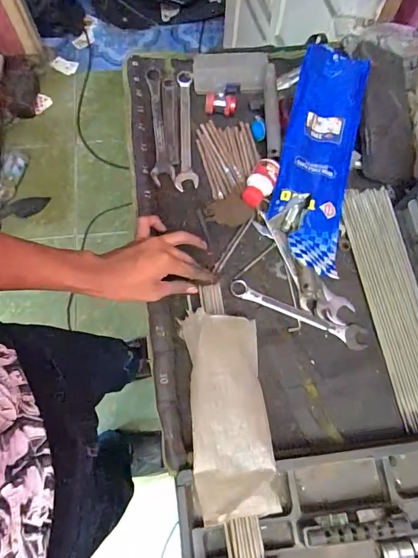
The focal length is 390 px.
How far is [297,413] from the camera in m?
0.50

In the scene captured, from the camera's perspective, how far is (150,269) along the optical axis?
46.3 cm

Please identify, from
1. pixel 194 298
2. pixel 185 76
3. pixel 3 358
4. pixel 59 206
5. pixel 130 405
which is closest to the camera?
pixel 3 358

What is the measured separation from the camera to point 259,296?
0.56 m

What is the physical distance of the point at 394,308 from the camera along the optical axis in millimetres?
556

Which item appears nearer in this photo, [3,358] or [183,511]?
[3,358]

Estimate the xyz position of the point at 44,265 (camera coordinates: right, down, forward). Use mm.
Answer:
(-177, -15, 422)

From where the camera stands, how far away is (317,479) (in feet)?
1.57

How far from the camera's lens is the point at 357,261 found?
57.0 centimetres

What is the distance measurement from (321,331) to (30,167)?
4.308ft

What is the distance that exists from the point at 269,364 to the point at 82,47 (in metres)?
1.64

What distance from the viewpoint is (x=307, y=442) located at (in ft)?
1.60

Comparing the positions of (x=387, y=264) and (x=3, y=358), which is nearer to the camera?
(x=3, y=358)

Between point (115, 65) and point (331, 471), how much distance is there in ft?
5.32

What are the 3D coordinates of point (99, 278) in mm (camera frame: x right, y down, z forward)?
(-126, 0, 451)

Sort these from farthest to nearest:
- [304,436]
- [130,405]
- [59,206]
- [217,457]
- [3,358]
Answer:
[59,206] > [130,405] > [304,436] > [217,457] > [3,358]

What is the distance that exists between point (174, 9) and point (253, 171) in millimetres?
1365

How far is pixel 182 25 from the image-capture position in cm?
158.2

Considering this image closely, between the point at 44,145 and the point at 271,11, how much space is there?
911 millimetres

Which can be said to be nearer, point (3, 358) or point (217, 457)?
point (3, 358)

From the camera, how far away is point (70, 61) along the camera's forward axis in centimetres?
164.3

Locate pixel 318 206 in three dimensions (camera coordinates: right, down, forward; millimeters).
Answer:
(157, -103, 560)

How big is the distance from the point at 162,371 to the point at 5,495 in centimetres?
25.1
